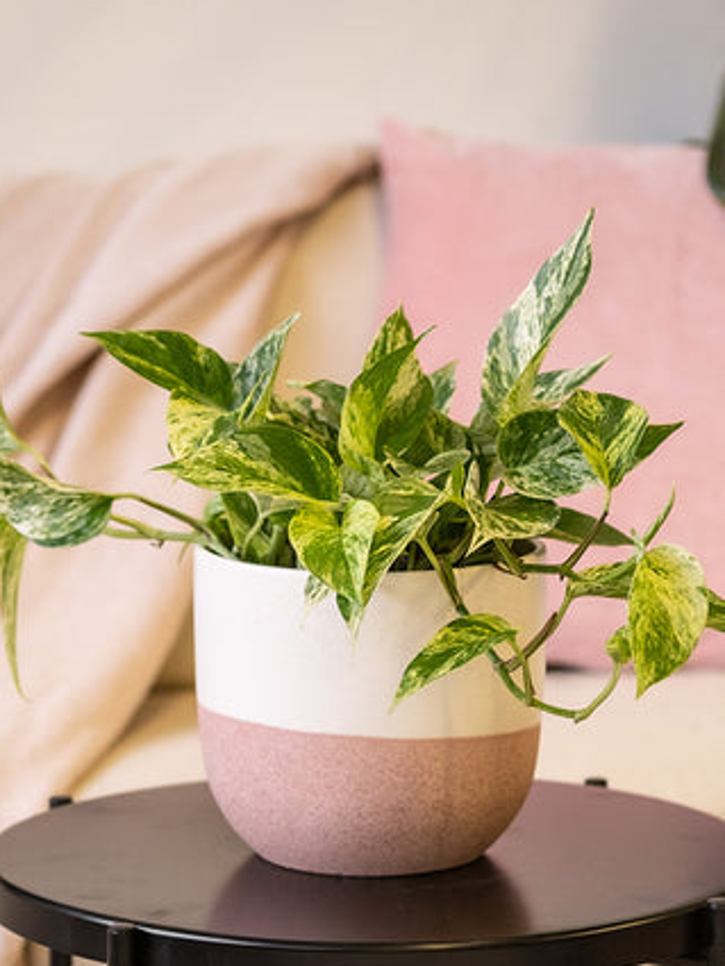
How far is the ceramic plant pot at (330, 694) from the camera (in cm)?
130.7
